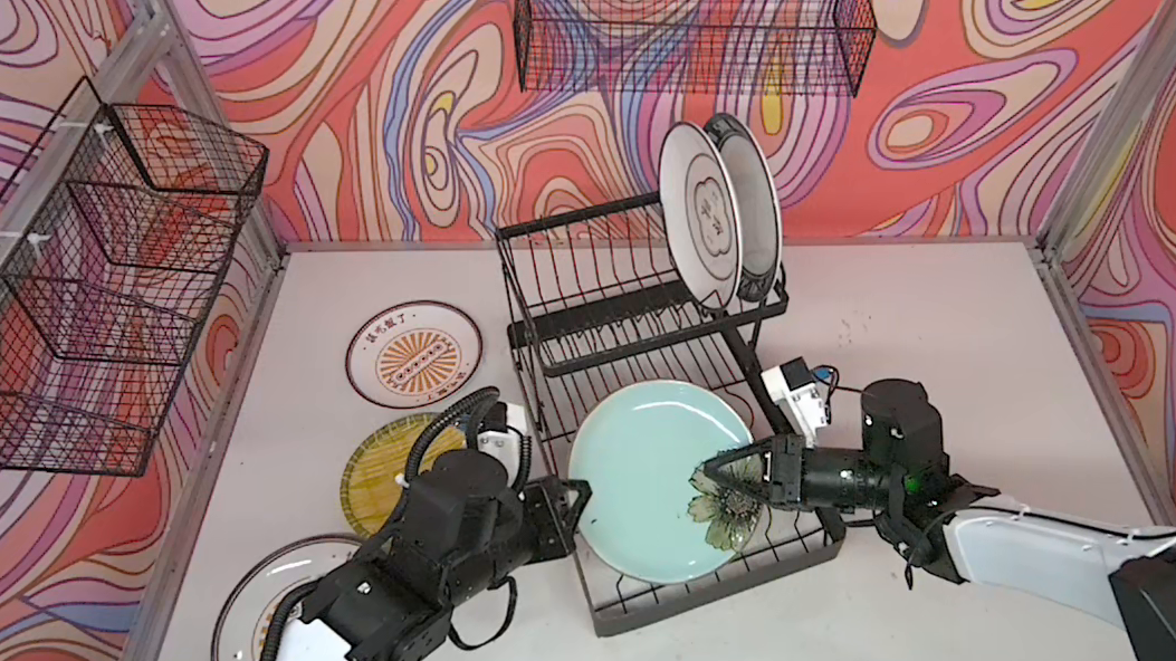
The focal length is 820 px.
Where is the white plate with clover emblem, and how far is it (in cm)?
(701, 207), 87.5 cm
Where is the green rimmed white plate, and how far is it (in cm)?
(729, 132), 86.0 cm
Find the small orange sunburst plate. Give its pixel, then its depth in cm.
(408, 354), 109.6 cm
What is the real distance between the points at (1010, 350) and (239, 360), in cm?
107.2
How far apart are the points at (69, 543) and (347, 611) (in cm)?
46.3
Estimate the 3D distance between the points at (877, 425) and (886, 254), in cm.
59.9
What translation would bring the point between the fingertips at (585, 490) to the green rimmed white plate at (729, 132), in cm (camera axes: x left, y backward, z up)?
-14.8, -7.2, 36.2
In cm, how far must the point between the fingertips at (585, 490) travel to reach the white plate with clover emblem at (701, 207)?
32.1
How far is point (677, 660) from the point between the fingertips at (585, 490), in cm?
22.1
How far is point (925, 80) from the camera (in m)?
1.070
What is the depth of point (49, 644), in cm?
79.6
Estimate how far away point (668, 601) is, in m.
0.868
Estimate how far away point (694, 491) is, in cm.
81.3
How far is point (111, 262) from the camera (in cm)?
82.9
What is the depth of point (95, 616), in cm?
82.7
